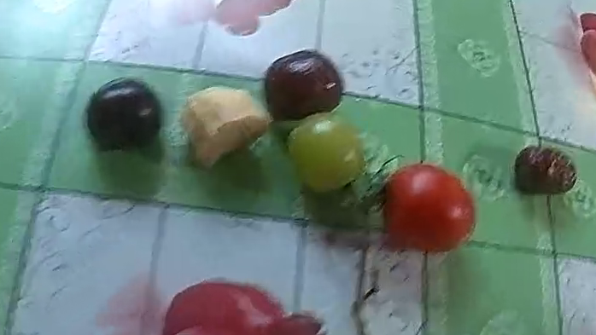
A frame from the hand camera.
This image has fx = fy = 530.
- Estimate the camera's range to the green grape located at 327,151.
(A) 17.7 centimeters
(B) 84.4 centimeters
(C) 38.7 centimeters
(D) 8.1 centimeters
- (A) 17.7 centimeters
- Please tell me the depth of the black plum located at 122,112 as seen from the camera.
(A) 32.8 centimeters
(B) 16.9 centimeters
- (B) 16.9 centimeters
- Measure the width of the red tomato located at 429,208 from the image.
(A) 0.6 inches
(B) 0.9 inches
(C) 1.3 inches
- (C) 1.3 inches
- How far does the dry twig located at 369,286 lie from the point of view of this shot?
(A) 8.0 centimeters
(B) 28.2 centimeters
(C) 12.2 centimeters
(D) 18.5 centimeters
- (D) 18.5 centimeters
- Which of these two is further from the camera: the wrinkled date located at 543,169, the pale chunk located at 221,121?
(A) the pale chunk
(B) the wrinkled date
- (B) the wrinkled date
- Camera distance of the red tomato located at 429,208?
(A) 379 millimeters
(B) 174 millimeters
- (B) 174 millimeters
